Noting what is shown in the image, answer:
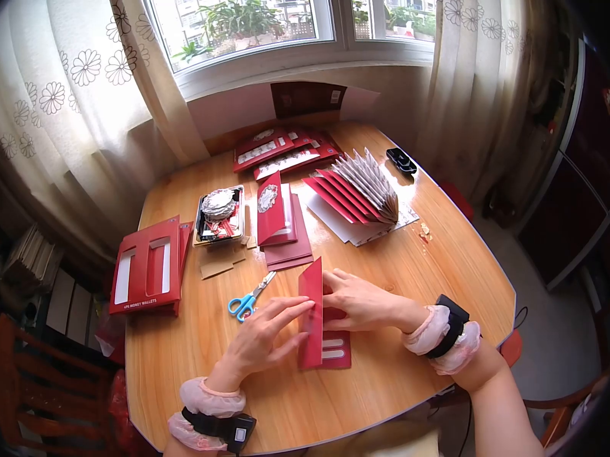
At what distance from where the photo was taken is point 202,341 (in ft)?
1.202

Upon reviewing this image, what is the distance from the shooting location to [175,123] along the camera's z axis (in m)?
0.571

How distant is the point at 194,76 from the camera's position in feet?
2.107

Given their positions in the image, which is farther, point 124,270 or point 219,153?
point 219,153

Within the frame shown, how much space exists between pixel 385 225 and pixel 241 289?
0.332 m

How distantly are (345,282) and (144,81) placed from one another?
687 millimetres

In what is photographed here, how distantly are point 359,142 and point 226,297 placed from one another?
60.7cm

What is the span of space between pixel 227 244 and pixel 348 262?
0.265 m

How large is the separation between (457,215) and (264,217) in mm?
481

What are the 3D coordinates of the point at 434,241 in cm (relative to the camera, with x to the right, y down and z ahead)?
(28.5, 2.7, 45.9)

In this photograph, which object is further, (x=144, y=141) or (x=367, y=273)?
(x=144, y=141)

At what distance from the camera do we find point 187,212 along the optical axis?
58.0 cm

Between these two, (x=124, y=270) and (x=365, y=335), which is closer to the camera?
(x=365, y=335)

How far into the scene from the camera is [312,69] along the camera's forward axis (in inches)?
25.43

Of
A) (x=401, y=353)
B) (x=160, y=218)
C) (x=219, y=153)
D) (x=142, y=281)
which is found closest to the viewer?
(x=401, y=353)

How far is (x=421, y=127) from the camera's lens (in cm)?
89.5

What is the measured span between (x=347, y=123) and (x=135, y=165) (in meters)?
0.791

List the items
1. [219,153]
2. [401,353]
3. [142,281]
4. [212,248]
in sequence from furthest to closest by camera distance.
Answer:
[219,153] > [212,248] > [142,281] > [401,353]

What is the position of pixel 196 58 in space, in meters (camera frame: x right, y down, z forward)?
(-0.482, -0.787, 0.781)

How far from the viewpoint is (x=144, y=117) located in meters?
0.535

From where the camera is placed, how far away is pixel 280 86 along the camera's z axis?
0.634 metres

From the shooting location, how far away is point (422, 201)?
0.540 meters

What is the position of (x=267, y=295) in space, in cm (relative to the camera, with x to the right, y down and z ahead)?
(-6.8, 12.4, 42.1)
